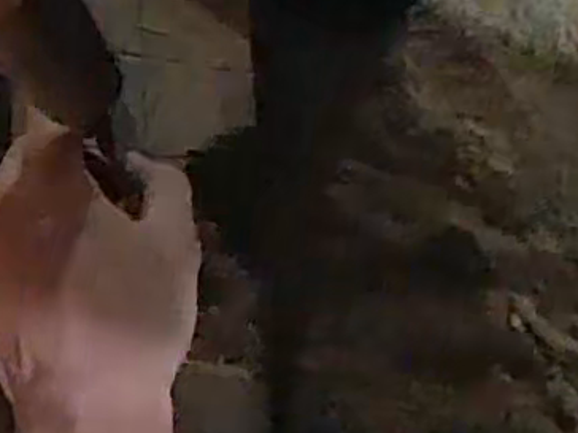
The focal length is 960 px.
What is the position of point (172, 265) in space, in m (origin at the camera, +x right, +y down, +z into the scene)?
(-0.040, 0.017, 0.324)

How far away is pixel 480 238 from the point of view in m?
0.578

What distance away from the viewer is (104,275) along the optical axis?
311 mm

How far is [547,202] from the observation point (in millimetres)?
588

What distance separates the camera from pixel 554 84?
1.987 feet

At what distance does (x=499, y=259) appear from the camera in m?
0.577

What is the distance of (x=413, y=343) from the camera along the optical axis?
55.5cm

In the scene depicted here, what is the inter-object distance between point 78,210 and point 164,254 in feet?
0.108

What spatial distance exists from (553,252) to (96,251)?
0.340 meters

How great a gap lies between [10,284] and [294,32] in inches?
11.24

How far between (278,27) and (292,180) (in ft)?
0.274

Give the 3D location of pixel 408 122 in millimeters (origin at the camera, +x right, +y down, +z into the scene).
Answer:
(63, -51, 571)

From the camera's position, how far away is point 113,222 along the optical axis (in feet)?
1.059

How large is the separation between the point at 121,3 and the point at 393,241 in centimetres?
20.3

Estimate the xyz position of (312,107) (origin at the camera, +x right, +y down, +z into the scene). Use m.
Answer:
(0.010, -0.060, 0.556)

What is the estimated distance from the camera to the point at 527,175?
0.587m

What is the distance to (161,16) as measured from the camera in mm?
494

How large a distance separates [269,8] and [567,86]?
0.185m
